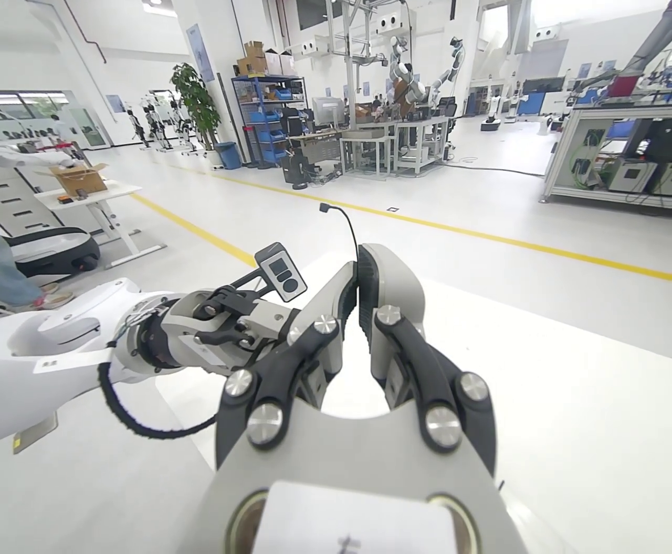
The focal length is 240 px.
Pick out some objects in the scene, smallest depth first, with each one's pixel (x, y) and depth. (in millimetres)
1. computer monitor: [327, 110], 4051 mm
2. brown cardboard box: [252, 49], 4072 mm
3. brown cardboard box: [361, 112], 4114 mm
4. brown cardboard box: [247, 65], 4171 mm
5. brown cardboard box: [272, 59], 4275 mm
6. brown cardboard box: [287, 60], 4455 mm
7. blue metal shelf: [254, 109], 4579 mm
8. blue plastic bin: [281, 94], 4588 mm
9. blue plastic bin: [269, 116], 4591 mm
10. green potted plant: [205, 116], 4673 mm
11. blue plastic bin: [277, 135], 4747 mm
12. blue plastic bin: [270, 156], 4921 mm
13. blue trash bin: [227, 151], 4959 mm

